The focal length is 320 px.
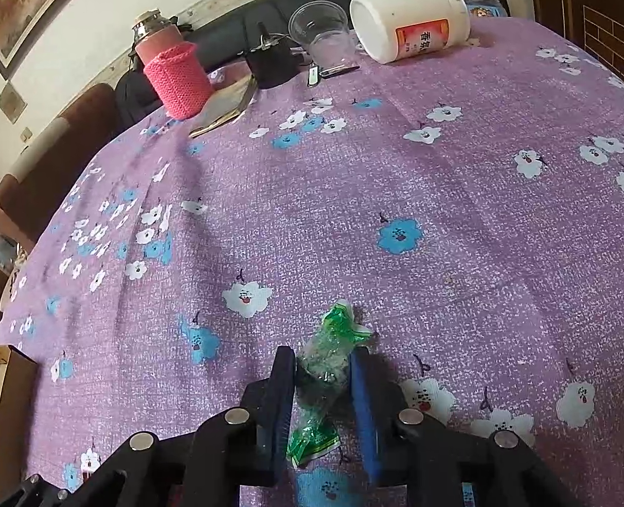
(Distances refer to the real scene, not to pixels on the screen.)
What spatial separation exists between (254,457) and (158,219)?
23.4cm

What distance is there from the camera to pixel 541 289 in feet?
0.359

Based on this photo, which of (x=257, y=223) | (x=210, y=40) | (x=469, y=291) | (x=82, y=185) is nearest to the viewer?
(x=469, y=291)

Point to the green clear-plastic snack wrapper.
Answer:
(323, 371)

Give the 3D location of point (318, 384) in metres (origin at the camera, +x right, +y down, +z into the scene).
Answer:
(0.003, 0.053, 0.121)

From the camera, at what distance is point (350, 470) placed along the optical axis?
10.0cm

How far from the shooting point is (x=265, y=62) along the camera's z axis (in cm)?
34.5

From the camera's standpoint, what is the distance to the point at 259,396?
0.089 m

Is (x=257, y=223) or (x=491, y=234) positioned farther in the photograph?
(x=257, y=223)

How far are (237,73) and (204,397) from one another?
1.532ft

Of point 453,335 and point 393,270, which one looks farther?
point 393,270

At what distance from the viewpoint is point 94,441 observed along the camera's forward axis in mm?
146

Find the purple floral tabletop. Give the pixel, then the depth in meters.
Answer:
[478, 175], 0.159 meters

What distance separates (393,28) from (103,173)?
489mm

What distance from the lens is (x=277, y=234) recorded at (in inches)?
7.38

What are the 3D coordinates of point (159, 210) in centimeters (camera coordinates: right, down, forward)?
(-13.7, -4.0, 25.9)

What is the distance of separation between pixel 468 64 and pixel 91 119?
1.798 m

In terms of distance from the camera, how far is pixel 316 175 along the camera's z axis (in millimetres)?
209

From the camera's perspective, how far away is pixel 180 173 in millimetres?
279
